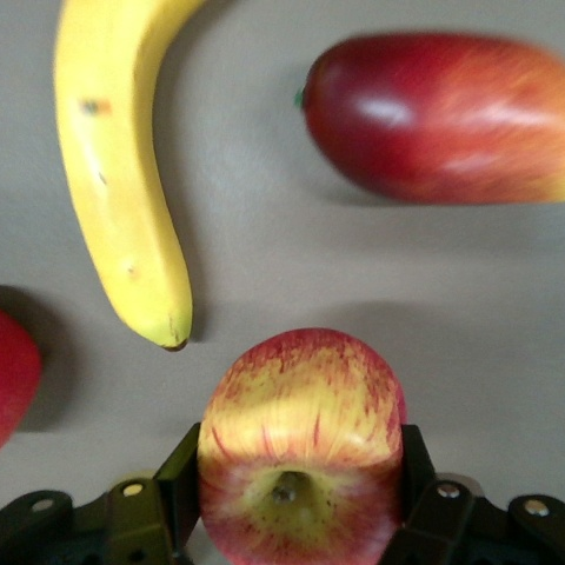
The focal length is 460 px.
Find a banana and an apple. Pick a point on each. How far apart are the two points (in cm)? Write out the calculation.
Banana: pixel (111, 46), depth ≈ 17.5 cm
Apple: pixel (301, 444), depth ≈ 12.1 cm
Offset across the image ≈ 15.6 cm
Depth offset = 17.5 − 12.1 = 5.4 cm
Total distance = √(offset across the image² + depth offset²) = √(15.6² + 5.4²) = 16.5 cm
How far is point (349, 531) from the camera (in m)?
0.127
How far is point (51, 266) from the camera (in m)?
0.226
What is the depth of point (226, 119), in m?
0.212
